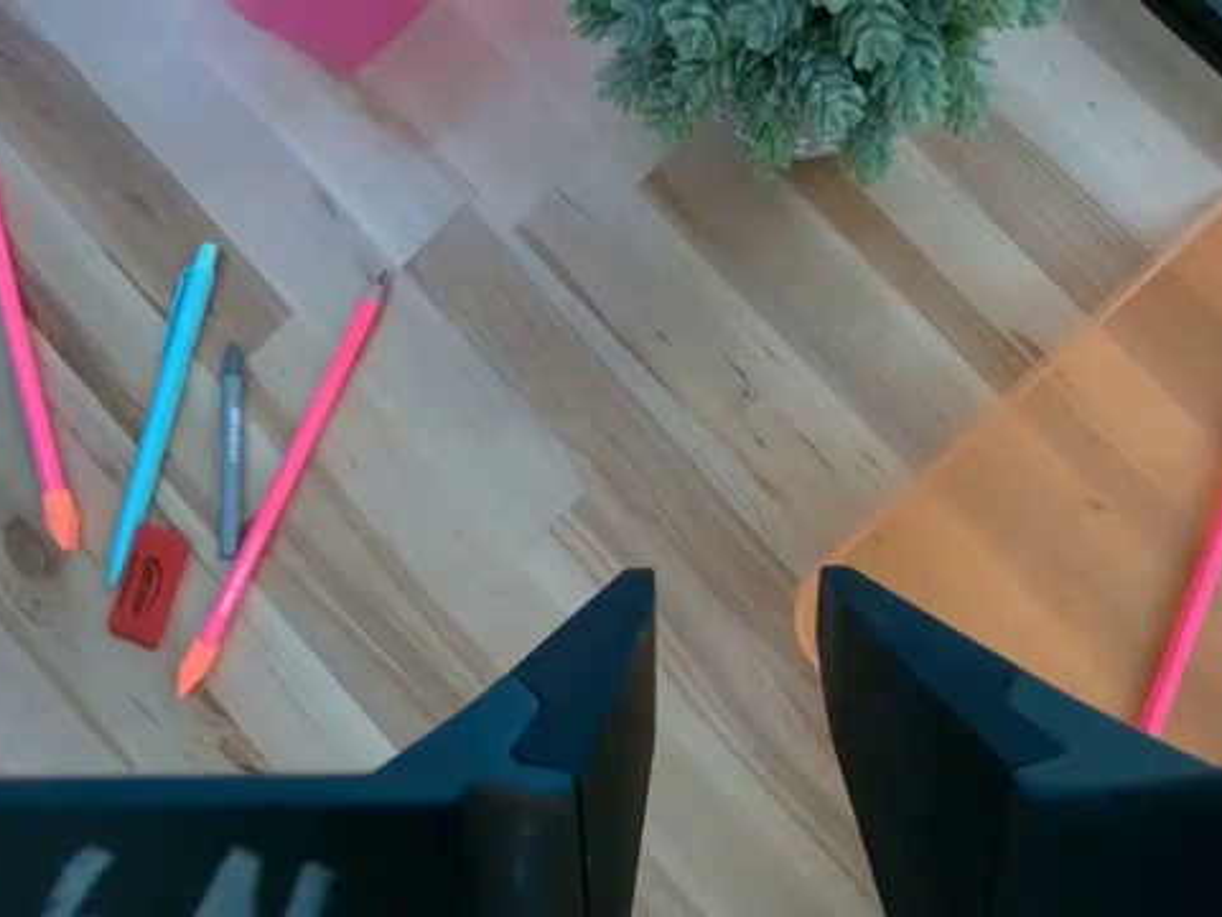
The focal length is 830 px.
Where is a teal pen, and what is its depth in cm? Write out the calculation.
Location: (189, 301)
Edges: (113, 585), (206, 243)
Apparent span = √((206 - 113)² + (585 - 243)²) = 354 px
Actual span ≈ 14.7 cm
Distance from the camera = focal length · actual span / apparent span = 830 · 14.7 / 354 = 34.5 cm
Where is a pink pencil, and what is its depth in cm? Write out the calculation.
Location: (207, 645)
Edges: (180, 697), (388, 274)
Apparent span = √((388 - 180)² + (697 - 274)²) = 471 px
Actual span ≈ 19.3 cm
Distance from the camera = focal length · actual span / apparent span = 830 · 19.3 / 471 = 34.0 cm
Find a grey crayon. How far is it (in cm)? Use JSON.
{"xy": [230, 505], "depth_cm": 33.6}
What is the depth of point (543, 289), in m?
0.330
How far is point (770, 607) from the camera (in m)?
0.317
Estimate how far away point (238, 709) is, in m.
0.335
